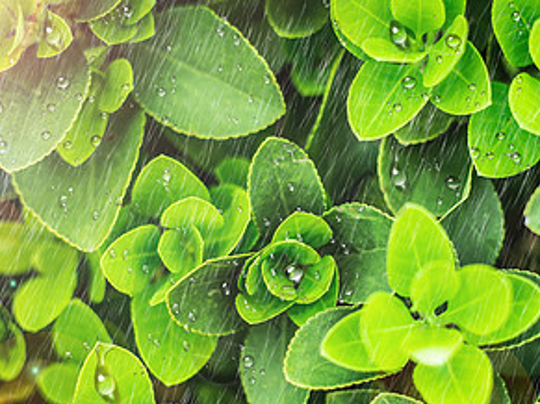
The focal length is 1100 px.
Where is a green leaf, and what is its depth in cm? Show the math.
Pixel: (201, 67)
Endpoints: (147, 41), (273, 121)
Apparent span = sqrt((273 - 147)^2 + (121 - 41)^2) = 149 px
Real span ≈ 2.9 cm
Depth = focal length * real span / apparent span = 1100 * 2.9 / 149 = 21.4 cm
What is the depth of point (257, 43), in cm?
22.0
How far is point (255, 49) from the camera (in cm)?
21.6
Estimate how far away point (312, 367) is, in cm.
20.5
